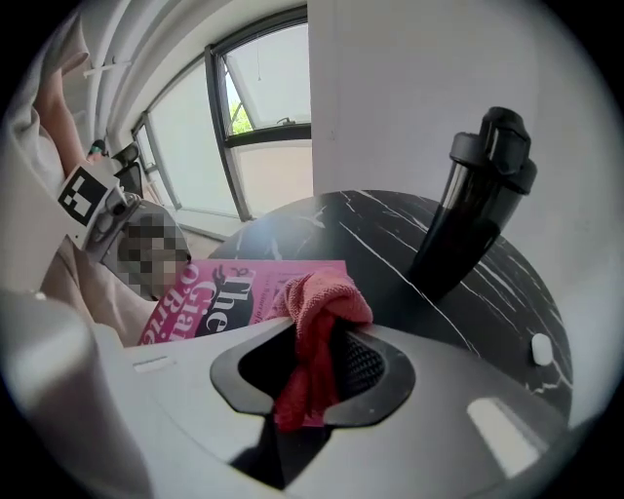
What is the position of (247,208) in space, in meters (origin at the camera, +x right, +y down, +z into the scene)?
(-0.747, -0.441, 1.538)

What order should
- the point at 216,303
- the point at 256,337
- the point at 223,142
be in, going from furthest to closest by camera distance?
the point at 223,142, the point at 216,303, the point at 256,337

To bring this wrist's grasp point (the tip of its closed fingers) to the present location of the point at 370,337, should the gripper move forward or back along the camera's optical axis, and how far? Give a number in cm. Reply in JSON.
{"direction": "back", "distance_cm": 3.8}

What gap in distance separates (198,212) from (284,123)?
1862mm

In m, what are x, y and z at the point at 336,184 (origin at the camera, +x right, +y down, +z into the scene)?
(0.114, -0.313, 0.698)

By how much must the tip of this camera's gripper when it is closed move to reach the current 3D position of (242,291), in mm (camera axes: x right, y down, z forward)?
(-73, -4, 44)

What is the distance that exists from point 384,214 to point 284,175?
108.3 cm

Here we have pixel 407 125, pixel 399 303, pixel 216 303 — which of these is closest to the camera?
pixel 216 303

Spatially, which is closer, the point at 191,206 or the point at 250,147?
the point at 250,147

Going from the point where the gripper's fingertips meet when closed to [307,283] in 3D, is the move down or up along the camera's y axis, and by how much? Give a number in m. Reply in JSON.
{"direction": "up", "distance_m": 0.027}

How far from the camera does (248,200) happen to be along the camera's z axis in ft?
4.892

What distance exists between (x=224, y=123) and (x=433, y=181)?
1.522m

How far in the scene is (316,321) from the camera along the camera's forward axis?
0.294 feet

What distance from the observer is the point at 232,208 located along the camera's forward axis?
1667 millimetres

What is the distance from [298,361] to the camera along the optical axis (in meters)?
0.090

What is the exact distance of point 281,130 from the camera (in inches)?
34.97

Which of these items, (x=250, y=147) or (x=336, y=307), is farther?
(x=250, y=147)

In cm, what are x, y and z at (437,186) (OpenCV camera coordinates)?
(57.0, -28.2, 53.8)

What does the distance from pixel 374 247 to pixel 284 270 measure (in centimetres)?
15.8

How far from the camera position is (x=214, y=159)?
129.3 cm

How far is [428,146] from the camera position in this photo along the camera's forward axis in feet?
1.497

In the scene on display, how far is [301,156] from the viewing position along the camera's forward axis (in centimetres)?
101.4

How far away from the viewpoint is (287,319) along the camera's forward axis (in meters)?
0.096

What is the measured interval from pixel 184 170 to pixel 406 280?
267.2 cm

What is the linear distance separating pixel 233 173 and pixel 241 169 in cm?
9.0

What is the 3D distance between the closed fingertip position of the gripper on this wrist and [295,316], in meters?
0.013
